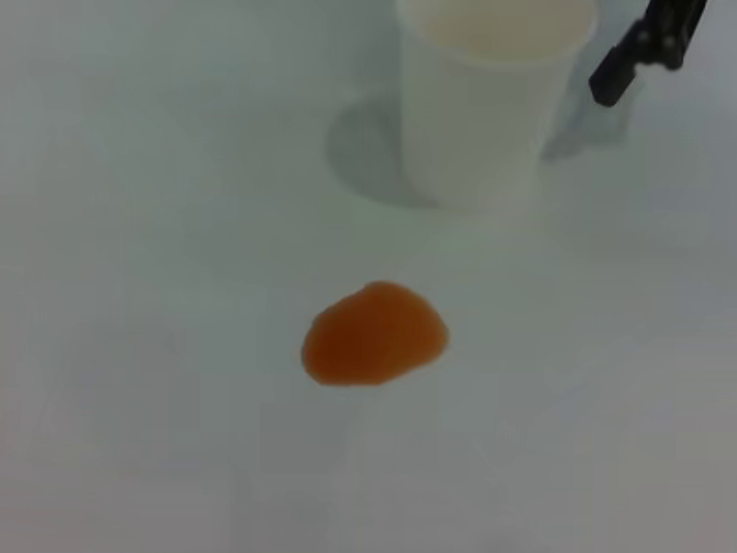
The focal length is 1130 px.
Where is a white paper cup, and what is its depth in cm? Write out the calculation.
Position in the image: (498, 25)
Opposite edges: (401, 80), (567, 80)
Size in the image = 567 − 401 = 166 px
Actual size ≈ 6.1 cm
Distance = focal length × actual size / size in the image = 1130 × 6.1 / 166 = 41.5 cm
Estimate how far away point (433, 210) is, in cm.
45.0
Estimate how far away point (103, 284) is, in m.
0.41
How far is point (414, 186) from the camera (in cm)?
45.9
